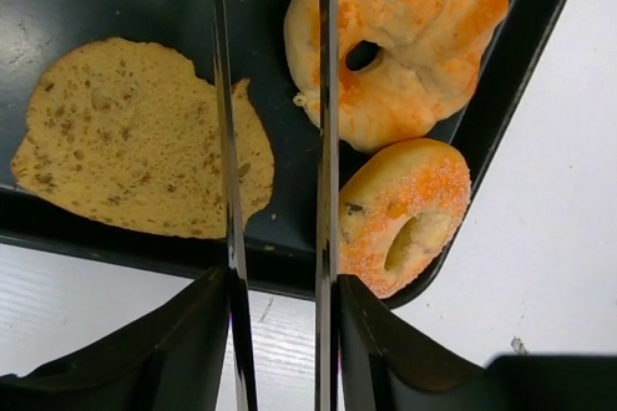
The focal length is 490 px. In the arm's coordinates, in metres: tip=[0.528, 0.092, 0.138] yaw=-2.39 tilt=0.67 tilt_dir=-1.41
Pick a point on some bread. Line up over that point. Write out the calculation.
Bread: at (119, 148)
Going straight down, the gripper lands at: (208, 199)
Error right in the image ≈ -0.037 m
Error up in the image ≈ 0.028 m
Image right, in the arm's axes = (cos(yaw), sin(yaw)) = (cos(-2.39), sin(-2.39)) = (-0.731, -0.683)
Image up, in the arm's axes = (-sin(yaw), cos(yaw)) = (0.683, -0.731)
Move = error right * image right + error up * image up = -0.037 * (-0.731, -0.683) + 0.028 * (0.683, -0.731) = (0.046, 0.005) m
New position = tip + move = (0.528, 0.092) + (0.046, 0.005) = (0.574, 0.097) m
Length of the move = sqrt(0.046^2 + 0.005^2) = 0.046 m
Already lined up (within 0.02 m)? 0.046 >= 0.02, so no
